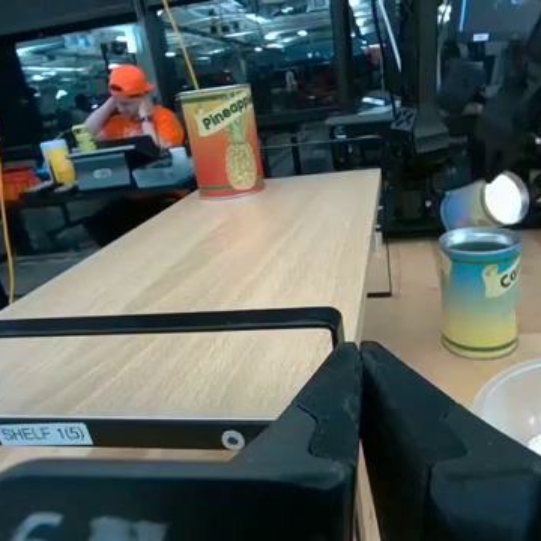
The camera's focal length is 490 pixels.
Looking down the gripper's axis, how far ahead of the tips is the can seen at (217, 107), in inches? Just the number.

14.3

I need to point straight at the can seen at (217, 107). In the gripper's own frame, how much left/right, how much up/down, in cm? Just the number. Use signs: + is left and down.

[9.4, -4.8]

